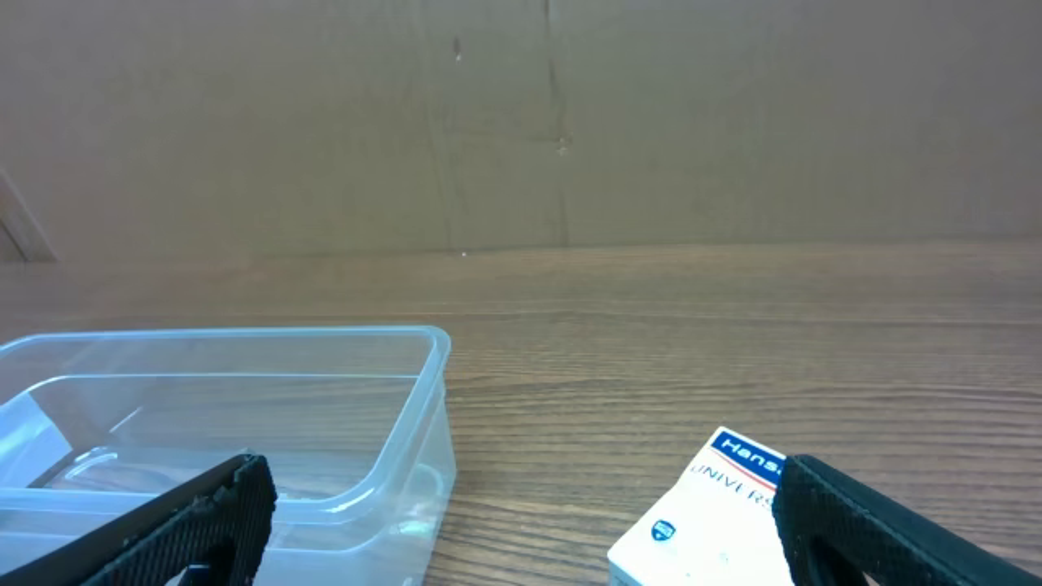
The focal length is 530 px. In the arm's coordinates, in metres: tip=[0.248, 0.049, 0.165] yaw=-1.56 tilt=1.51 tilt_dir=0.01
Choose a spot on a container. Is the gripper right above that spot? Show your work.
Container: pixel (135, 406)
Going straight down, the gripper lands: below the picture
Offset right in the picture ≈ -0.294 m
Offset up in the picture ≈ 0.225 m
Picture right, in the arm's axes = (cos(yaw), sin(yaw)) = (cos(-1.56), sin(-1.56)) = (0.011, -1.000)
Picture up, in the arm's axes = (-sin(yaw), cos(yaw)) = (1.000, 0.011)
Move = offset right × picture right + offset up × picture up = -0.294 × (0.011, -1.000) + 0.225 × (1.000, 0.011) = (0.222, 0.296) m
Goal = tip + move = (0.248, 0.049) + (0.222, 0.296) = (0.470, 0.345) m
Length of the move = √(0.222² + 0.296²) = 0.370 m
Lined up (within 0.02 m)? 0.370 ≥ 0.02, so no
